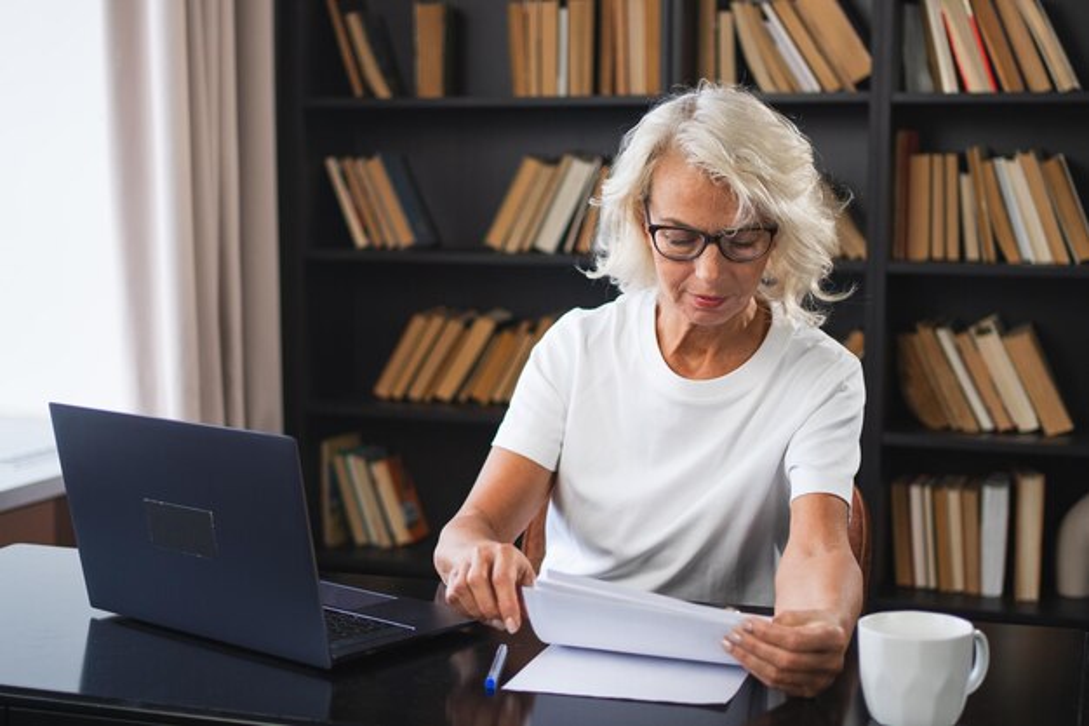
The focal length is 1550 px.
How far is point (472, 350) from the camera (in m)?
3.785
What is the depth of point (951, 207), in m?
3.441
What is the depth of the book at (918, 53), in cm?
345.3
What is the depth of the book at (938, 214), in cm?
344.5
